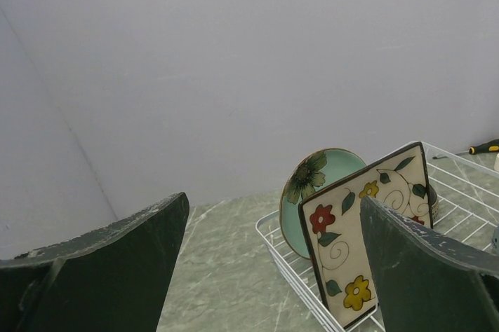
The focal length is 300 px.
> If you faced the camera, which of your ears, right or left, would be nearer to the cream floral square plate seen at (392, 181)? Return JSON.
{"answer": "left"}
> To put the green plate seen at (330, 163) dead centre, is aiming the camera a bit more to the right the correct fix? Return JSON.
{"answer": "yes"}
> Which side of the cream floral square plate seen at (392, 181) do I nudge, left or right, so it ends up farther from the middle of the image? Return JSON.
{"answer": "left"}
